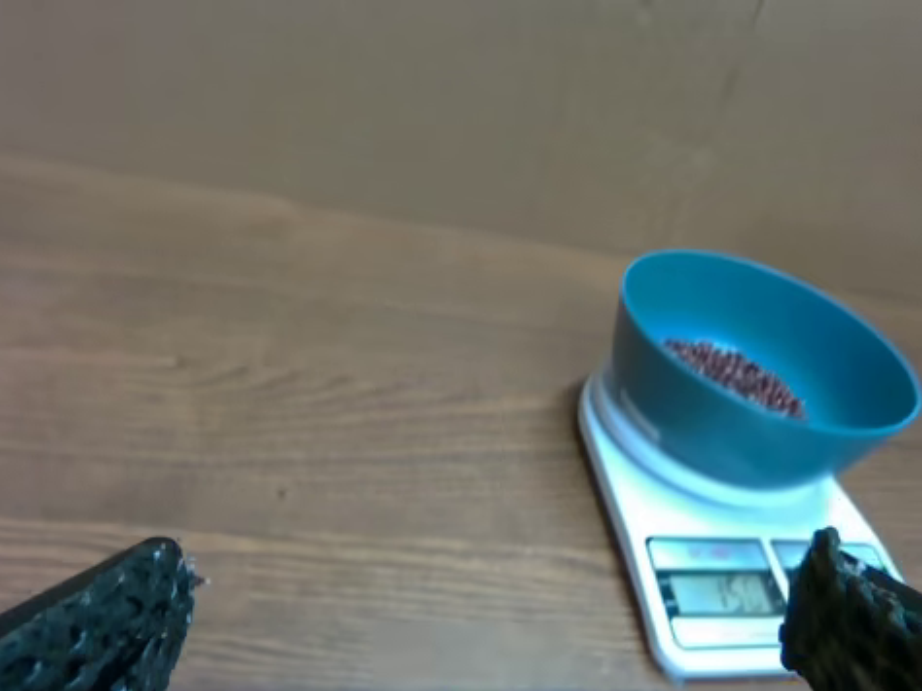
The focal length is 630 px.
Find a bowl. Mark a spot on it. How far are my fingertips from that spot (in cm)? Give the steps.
Where the fingertips would meet: at (493, 576), depth ≈ 9.5 cm
Bowl: at (699, 294), depth ≈ 42.2 cm
Forward = object depth - fingertip depth = 42.2 - 9.5 = 32.7 cm
Right of the fingertips ≈ 13.4 cm
Down from the fingertips ≈ -7.2 cm
Total distance = √(forward² + right² + down²) = √(32.7² + 13.4² + (-7.2)²) = 36.1 cm
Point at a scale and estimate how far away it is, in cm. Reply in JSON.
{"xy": [712, 536], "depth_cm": 32.4}
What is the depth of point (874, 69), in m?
0.573
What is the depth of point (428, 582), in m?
0.290
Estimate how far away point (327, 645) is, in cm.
25.6
